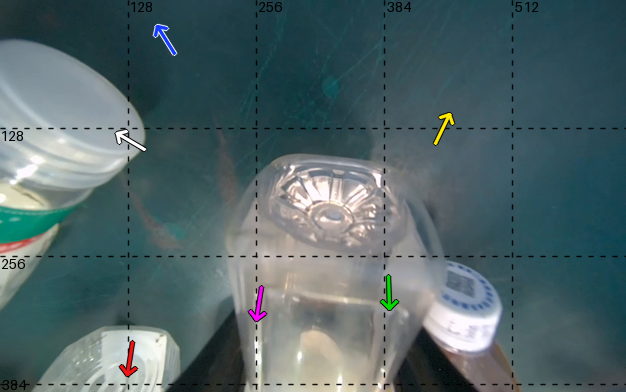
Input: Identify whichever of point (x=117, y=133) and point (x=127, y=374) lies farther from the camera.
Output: Point (x=127, y=374)
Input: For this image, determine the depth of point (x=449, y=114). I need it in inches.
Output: ~3.9 inches
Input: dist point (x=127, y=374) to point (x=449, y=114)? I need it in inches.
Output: ~8.5 inches
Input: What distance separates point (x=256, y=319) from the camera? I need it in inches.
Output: ~2.7 inches
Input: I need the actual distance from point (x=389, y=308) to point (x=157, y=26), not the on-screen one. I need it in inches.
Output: ~5.0 inches
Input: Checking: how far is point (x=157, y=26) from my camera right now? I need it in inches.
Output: ~3.3 inches
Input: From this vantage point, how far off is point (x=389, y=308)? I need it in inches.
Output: ~2.8 inches
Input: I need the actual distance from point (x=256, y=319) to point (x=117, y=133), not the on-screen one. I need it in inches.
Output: ~3.0 inches
